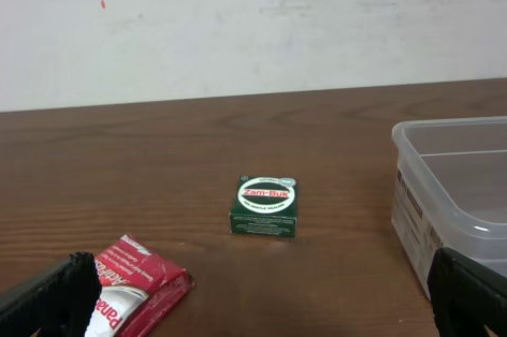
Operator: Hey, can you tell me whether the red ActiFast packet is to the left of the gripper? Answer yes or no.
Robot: Yes.
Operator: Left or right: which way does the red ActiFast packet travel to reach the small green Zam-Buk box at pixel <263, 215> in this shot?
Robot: Right.
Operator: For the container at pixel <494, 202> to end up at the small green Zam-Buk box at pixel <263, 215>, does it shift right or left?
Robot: Left.
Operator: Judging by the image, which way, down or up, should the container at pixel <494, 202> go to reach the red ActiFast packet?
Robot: Down.
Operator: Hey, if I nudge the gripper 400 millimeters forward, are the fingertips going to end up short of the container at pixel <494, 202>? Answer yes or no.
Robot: No.
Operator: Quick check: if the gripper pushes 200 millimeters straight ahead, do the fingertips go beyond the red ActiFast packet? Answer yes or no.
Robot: Yes.
